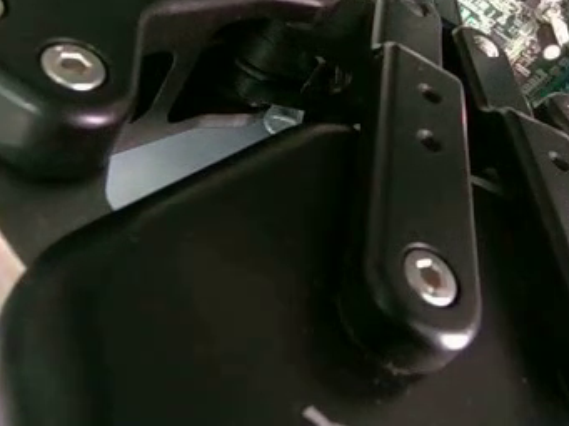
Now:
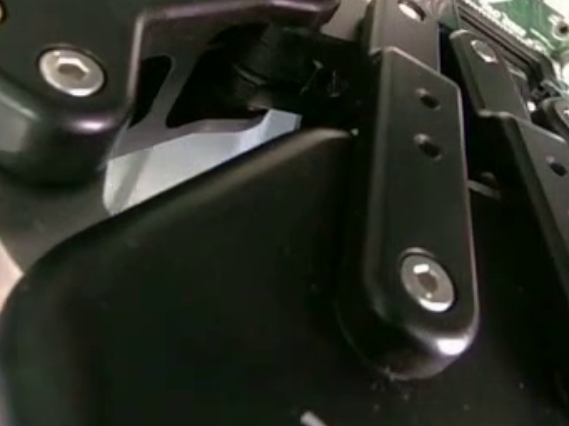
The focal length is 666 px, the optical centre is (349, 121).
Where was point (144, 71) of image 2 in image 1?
on the gripper
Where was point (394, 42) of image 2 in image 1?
moved
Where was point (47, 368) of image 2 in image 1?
on the gripper
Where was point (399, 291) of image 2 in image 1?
on the gripper
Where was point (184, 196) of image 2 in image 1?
on the gripper
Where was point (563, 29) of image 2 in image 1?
out of view
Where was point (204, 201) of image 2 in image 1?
on the gripper
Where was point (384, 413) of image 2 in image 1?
on the gripper
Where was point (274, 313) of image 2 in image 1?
on the gripper
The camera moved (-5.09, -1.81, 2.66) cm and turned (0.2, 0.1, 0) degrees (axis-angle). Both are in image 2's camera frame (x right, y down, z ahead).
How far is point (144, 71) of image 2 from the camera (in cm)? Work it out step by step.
Same point in image 1: it moves with the camera, so can't triangulate
Depth ≈ 9.9 cm
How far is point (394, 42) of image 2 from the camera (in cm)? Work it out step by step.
Same point in image 1: it moved, so can't triangulate
Depth ≈ 11.6 cm
